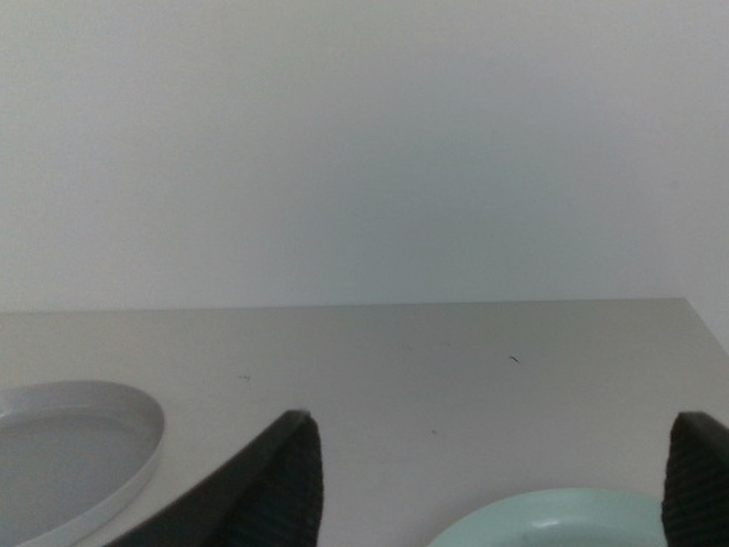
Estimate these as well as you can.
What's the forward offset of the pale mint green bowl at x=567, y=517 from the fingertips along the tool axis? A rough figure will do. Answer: Roughly 20 cm
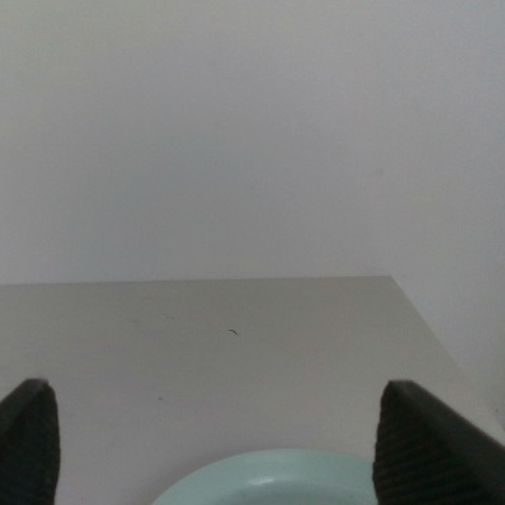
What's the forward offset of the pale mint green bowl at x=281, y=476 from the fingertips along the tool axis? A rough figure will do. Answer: Roughly 20 cm
